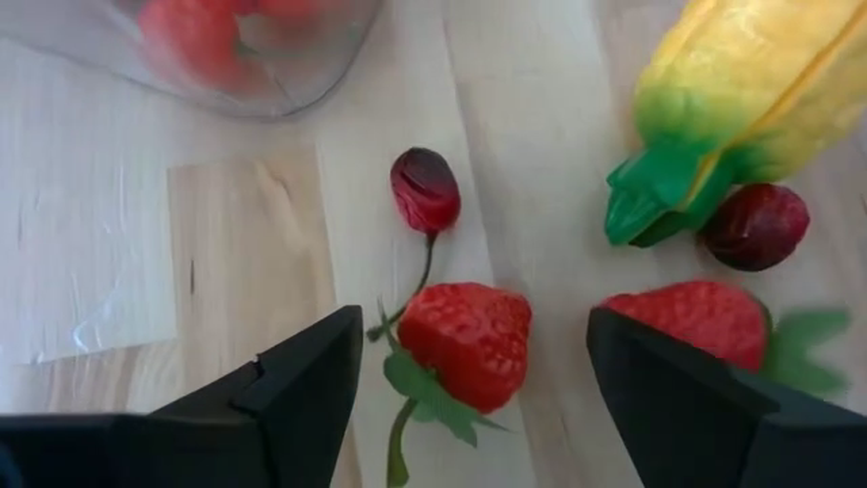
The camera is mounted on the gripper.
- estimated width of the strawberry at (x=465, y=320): 3.1 cm
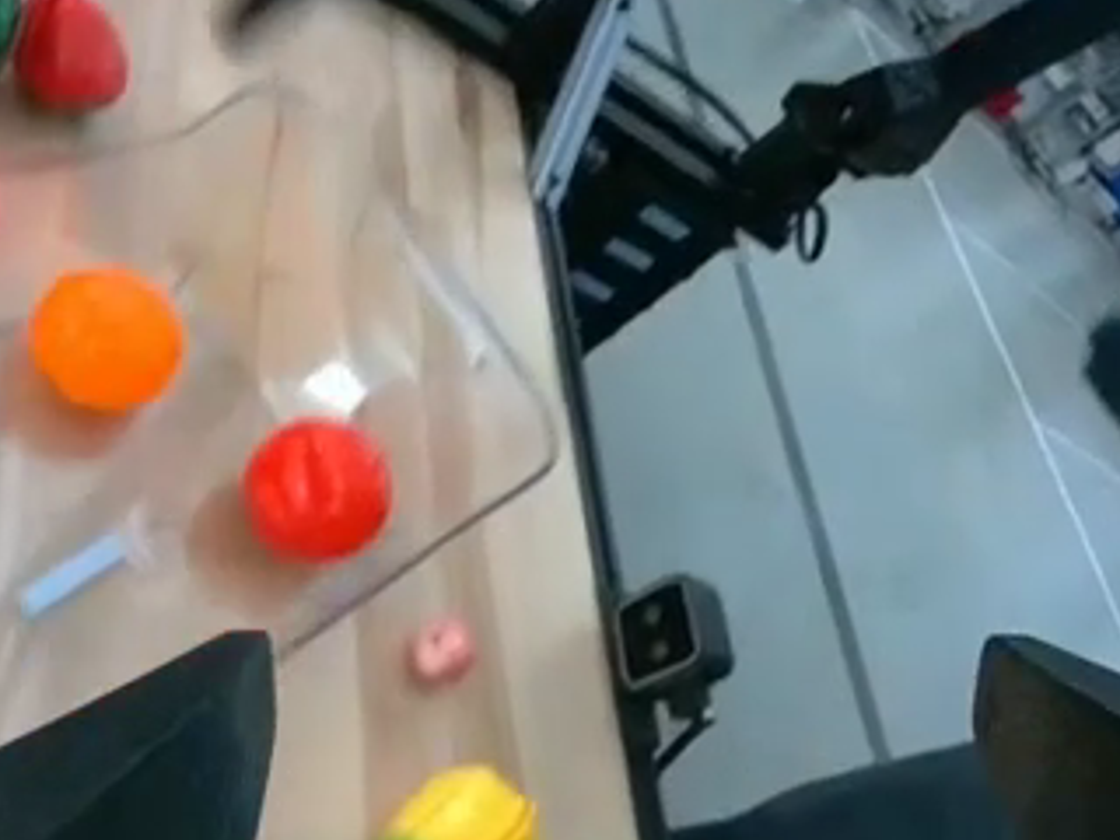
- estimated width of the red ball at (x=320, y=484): 5.2 cm
